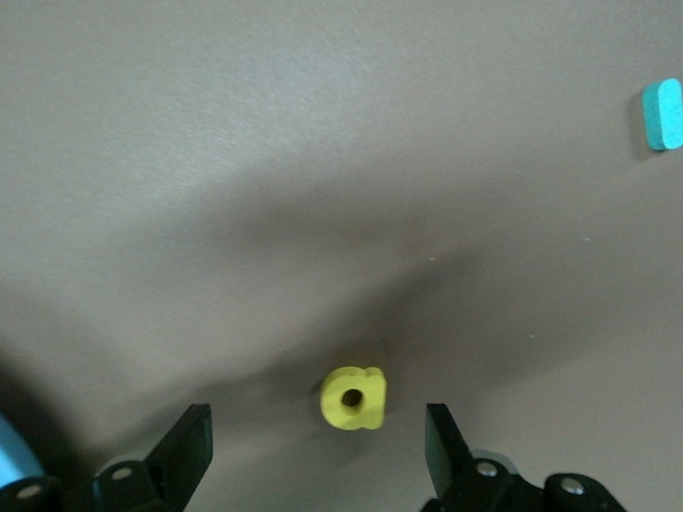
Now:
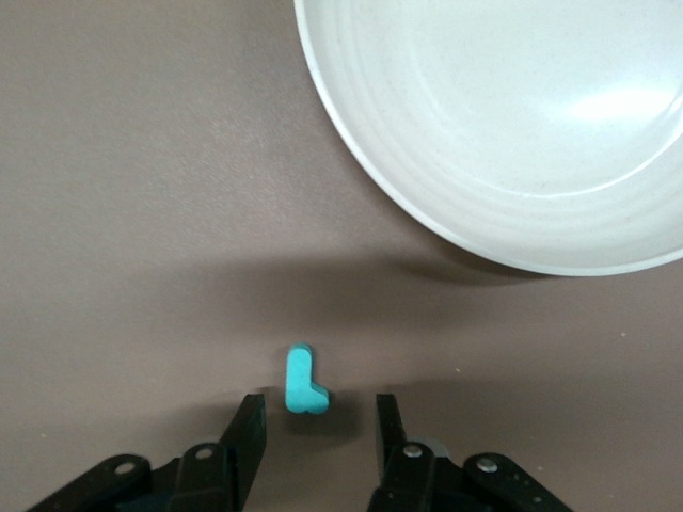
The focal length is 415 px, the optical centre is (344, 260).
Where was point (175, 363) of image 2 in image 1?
[531, 144]
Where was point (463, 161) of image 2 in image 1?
out of view
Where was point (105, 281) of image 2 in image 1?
[445, 80]
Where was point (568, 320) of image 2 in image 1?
out of view
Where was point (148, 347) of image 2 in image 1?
[502, 136]
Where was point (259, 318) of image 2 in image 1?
[601, 70]
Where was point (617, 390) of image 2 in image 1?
out of view
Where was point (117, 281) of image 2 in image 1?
[457, 76]
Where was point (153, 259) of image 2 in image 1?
[486, 41]
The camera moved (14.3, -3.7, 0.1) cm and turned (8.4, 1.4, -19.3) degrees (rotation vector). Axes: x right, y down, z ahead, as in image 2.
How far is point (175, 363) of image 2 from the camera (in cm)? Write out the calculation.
Same point in image 1: (531, 144)
Lens distortion: small
Corrected for the turn = (531, 144) rotated by (-8.4, -1.4, 19.3) degrees = (533, 271)
Parallax in x = 533 − 175 = 358 px
Pixels from centre = 533 − 344 = 189 px
Depth = (focal length × move right − pixels from centre × move ahead) / parallax = (415 × 14.3 − 189 × 0.1) / 358 = (5934.5 − 18.9) / 358 = 5915.6 / 358 = 16.5 cm
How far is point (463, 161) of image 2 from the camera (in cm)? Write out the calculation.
Same point in image 1: out of view, so can't triangulate
Depth by eye ≈ 16.0 cm
